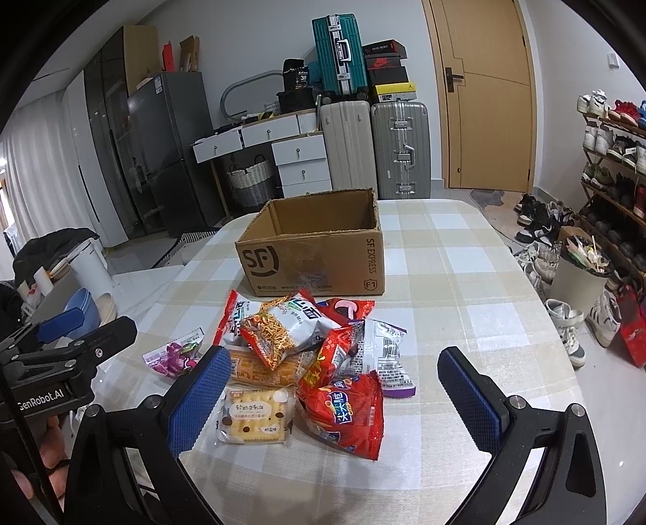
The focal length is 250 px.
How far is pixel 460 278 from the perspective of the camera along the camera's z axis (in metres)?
0.375

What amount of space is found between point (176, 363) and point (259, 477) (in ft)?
0.551

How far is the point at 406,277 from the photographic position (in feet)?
1.314

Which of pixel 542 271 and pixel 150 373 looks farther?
pixel 542 271

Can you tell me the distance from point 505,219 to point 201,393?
2104 mm

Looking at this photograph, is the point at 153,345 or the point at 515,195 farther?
the point at 515,195

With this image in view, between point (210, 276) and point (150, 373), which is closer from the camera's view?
point (150, 373)

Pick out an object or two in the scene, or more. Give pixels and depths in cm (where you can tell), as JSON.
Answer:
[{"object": "bin", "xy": [580, 269]}, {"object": "red chip bag", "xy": [347, 413], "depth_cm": 19.0}, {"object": "cracker pack", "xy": [253, 416], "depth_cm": 22.9}, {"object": "noodle-snack bag", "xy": [282, 327], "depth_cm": 25.6}]

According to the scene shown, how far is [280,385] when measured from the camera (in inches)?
9.96

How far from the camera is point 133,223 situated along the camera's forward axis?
2.438 meters

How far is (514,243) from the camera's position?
1.274m

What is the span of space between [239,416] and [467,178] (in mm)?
2560

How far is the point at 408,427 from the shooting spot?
0.200 m

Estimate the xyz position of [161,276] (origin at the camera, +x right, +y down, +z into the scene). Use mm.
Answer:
(-579, 40, 766)

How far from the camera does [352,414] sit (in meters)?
0.190

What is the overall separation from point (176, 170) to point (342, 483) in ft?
7.673

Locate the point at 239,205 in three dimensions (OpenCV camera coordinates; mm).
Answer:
(-740, -512, 2123)

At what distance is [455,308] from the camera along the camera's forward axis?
32.1 centimetres
